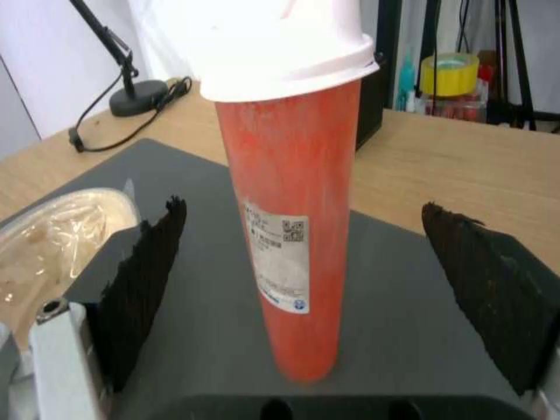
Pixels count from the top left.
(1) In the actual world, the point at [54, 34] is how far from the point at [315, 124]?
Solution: Approx. 43.0 inches
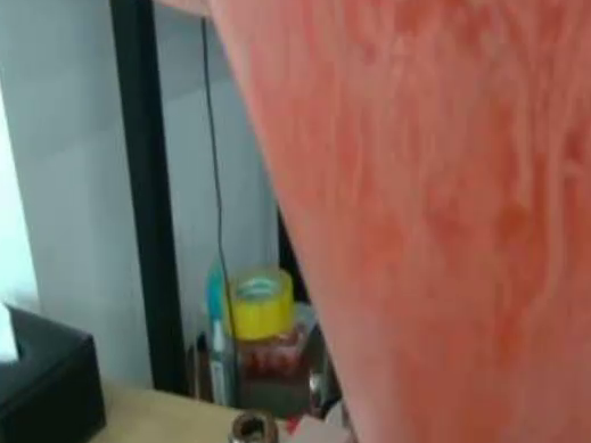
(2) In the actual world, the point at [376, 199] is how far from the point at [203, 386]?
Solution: Approx. 39.3 inches
